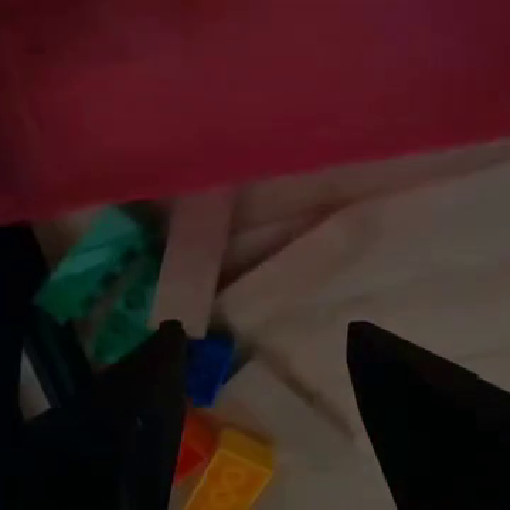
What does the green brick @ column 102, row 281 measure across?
approximately 24 millimetres

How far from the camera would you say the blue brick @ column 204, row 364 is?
approximately 234 millimetres

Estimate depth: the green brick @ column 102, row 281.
approximately 218 millimetres

